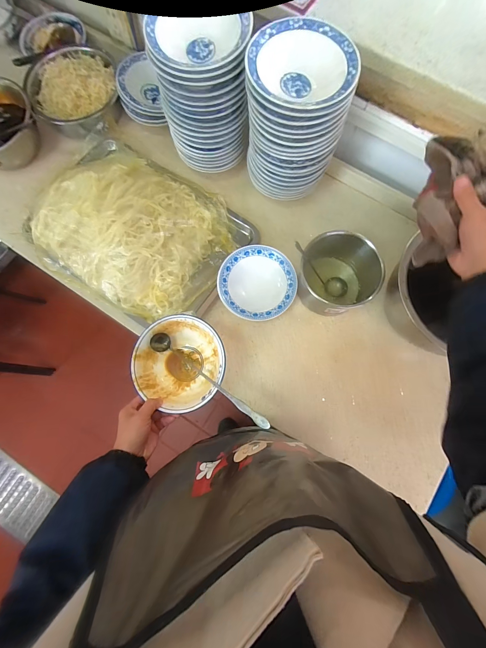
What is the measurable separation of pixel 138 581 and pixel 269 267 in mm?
513

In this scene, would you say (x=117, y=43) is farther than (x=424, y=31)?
Yes

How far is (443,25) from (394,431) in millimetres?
722

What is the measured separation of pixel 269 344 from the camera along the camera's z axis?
1.974ft

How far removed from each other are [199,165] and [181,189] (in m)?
0.07

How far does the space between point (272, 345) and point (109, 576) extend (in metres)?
0.45

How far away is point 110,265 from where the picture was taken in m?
0.55

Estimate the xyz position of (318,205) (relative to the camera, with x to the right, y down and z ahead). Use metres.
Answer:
(0.188, -0.298, 0.683)

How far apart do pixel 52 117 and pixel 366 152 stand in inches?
29.95

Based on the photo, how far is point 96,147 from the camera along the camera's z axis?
68.0 cm

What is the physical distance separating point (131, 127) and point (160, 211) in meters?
0.29

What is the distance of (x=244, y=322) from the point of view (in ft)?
2.01

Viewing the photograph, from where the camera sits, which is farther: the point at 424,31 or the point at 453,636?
the point at 424,31

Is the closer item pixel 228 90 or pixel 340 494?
pixel 340 494

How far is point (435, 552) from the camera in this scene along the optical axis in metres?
0.18

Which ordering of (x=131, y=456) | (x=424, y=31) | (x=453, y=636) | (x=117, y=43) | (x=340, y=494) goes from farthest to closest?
(x=117, y=43)
(x=424, y=31)
(x=131, y=456)
(x=340, y=494)
(x=453, y=636)

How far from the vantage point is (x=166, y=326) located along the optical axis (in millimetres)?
480

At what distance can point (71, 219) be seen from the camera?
565 millimetres

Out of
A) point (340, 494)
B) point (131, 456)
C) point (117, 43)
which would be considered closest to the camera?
point (340, 494)

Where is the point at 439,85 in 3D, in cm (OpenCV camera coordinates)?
(31.4, -38.1, 43.7)

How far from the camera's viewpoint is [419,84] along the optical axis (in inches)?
17.79

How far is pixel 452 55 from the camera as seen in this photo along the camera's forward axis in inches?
17.32

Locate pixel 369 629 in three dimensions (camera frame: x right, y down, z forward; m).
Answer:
(0.072, 0.174, 0.156)
